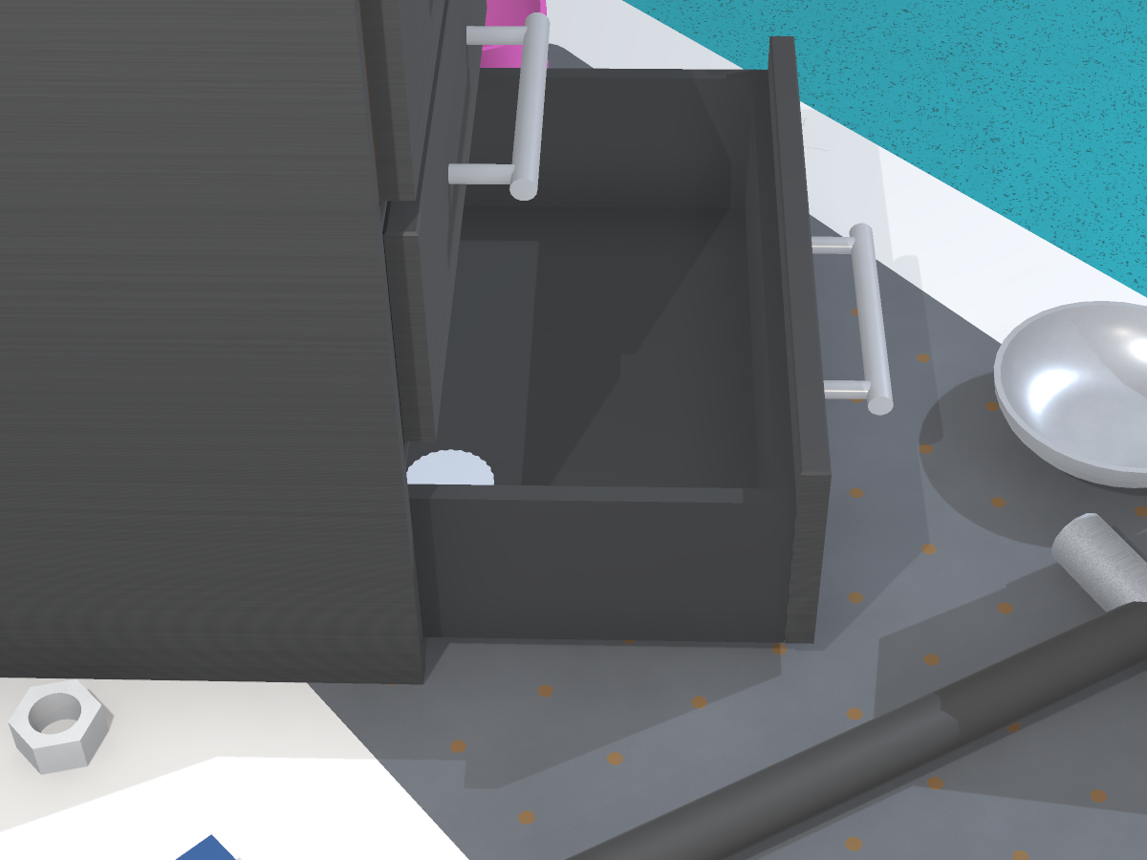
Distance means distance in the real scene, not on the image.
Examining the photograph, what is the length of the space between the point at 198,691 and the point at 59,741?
6.3 cm

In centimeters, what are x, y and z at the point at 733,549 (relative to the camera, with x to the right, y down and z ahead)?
(6.3, 4.8, 80.0)

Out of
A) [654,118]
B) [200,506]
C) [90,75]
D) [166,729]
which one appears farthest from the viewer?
[654,118]

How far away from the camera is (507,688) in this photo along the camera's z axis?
2.741ft

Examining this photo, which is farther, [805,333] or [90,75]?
[805,333]

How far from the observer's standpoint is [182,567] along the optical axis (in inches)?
31.19

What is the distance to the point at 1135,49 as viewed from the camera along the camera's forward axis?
241.1cm

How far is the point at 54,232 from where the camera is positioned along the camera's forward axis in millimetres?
678

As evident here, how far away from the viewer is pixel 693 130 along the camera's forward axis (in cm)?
101.4

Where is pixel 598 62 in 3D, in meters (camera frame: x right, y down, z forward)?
(0.015, -0.213, 1.170)

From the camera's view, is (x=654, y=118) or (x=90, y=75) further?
(x=654, y=118)

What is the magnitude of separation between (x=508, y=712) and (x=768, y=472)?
0.145 m

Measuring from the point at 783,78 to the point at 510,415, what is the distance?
0.206m

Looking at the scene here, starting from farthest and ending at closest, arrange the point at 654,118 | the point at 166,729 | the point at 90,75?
the point at 654,118 > the point at 166,729 > the point at 90,75

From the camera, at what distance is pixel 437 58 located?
771mm

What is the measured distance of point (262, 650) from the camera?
2.708 feet

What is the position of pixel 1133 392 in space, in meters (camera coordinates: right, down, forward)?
(0.264, -0.018, 0.954)

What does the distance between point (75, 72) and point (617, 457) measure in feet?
1.163

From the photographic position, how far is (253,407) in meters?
0.731

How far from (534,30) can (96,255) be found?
0.845 ft

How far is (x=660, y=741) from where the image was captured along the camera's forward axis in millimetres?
814

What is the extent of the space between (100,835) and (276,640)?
102 mm

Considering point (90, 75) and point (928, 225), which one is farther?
point (928, 225)
